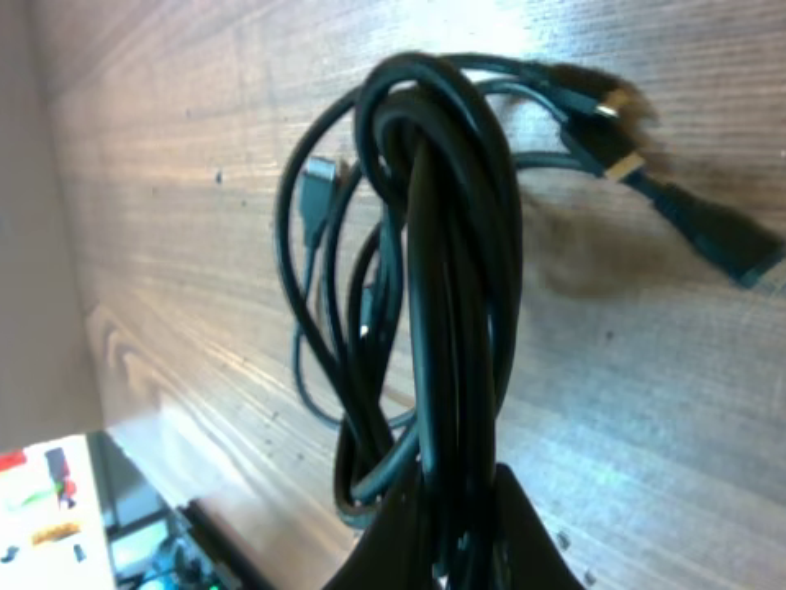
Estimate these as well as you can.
Seen from the camera, the connector @ (600, 145) lies at a depth of 17 cm.
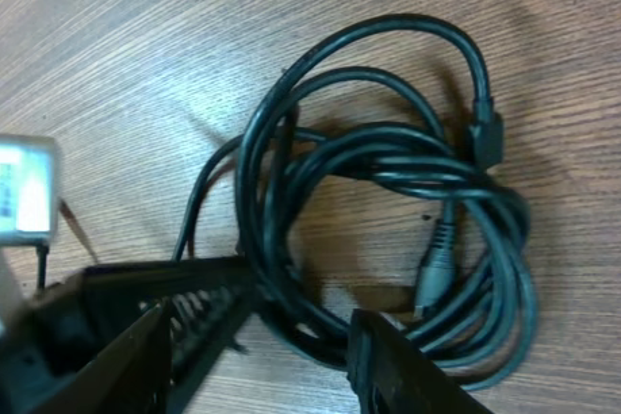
Seen from the camera, the connector @ (437, 269) lies at a depth of 18 cm.
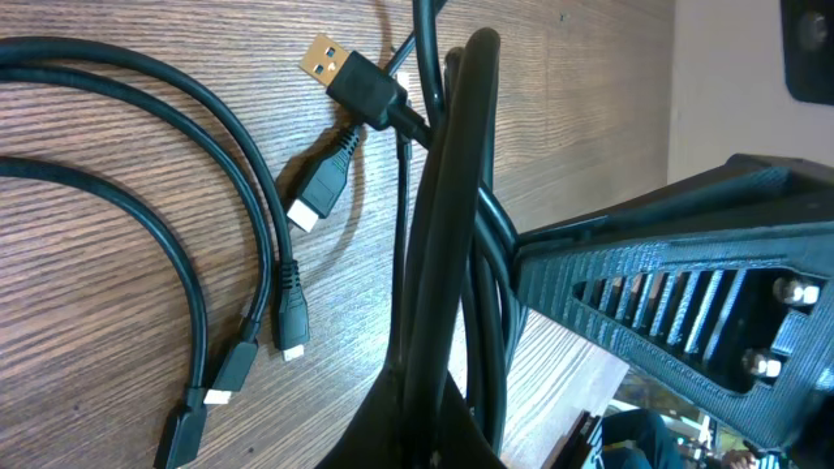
Seen from the camera, the connector @ (291, 321) lies at a depth of 18 cm.
